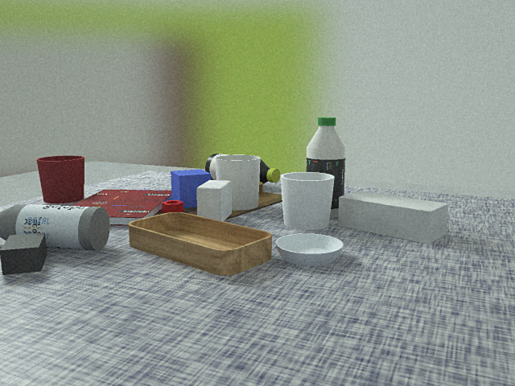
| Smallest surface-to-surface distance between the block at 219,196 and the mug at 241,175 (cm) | 2.4 cm |
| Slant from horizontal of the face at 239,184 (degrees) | 87° |
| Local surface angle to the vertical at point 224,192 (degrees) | 0° |
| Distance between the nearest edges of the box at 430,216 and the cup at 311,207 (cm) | 1.1 cm |
